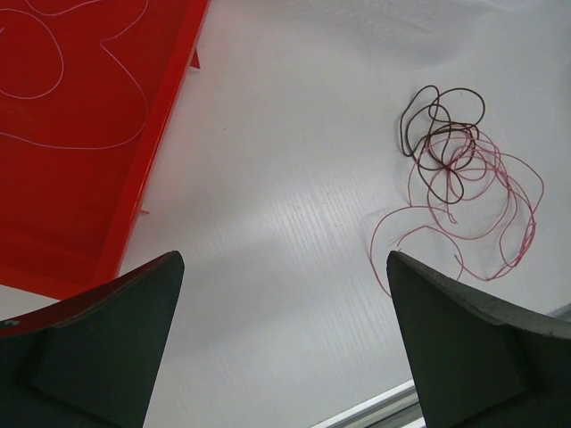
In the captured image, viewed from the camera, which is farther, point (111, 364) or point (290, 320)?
point (290, 320)

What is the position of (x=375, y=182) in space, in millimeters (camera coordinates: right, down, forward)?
(89, -38, 359)

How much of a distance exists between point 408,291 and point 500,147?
334 mm

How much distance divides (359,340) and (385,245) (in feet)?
0.33

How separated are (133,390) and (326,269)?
10.19 inches

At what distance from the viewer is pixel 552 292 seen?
385mm

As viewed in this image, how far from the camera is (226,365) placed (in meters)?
0.33

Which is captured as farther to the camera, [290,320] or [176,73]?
[290,320]

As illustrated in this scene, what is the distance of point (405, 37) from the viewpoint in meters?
0.37

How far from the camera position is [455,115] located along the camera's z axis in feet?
1.23

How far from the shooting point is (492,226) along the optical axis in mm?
377

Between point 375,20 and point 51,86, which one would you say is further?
point 375,20

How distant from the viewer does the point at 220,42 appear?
13.38 inches

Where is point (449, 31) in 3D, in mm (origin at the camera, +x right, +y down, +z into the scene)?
(175, -204, 376)

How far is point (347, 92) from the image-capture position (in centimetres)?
35.7

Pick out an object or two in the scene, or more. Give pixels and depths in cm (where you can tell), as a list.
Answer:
- red tray (54, 197): 31.2 cm
- whitish cable (89, 148)

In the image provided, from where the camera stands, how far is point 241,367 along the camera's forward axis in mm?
334

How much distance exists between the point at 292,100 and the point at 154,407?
1.053 ft
